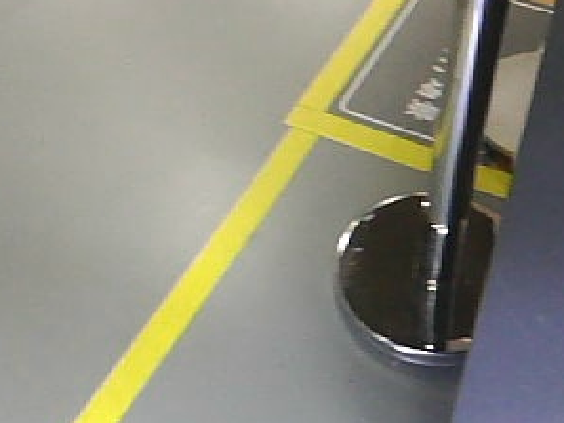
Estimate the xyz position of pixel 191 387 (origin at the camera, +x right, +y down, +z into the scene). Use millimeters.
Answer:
(-126, 247, 1300)

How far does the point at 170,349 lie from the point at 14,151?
50.5 cm

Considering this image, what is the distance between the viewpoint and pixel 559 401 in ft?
2.485

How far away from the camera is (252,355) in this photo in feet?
4.363

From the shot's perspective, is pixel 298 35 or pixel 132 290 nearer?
pixel 132 290

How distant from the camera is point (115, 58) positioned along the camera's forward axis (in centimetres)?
177.7

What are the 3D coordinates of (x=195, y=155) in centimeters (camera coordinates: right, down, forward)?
(-14.6, -9.4, 160.0)

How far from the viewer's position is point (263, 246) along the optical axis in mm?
1460

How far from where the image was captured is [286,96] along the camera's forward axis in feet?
5.523

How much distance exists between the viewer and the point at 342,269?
1.381 metres

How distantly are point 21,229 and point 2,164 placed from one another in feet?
0.506

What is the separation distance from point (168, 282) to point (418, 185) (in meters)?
0.432

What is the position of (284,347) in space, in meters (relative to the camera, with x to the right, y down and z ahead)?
(0.005, 0.196, 1.336)

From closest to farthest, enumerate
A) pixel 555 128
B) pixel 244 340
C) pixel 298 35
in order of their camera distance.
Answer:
pixel 555 128 → pixel 244 340 → pixel 298 35

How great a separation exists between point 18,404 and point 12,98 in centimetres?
64.1

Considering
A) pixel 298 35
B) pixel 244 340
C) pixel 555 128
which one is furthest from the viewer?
pixel 298 35

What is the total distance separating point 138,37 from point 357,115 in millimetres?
465

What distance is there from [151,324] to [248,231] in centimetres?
22.1

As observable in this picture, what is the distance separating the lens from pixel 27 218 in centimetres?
152.3

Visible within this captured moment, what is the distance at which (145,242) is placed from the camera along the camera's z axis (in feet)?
4.853

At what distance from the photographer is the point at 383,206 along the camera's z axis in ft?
4.792

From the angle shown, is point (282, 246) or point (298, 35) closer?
point (282, 246)

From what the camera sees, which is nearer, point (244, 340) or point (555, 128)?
point (555, 128)
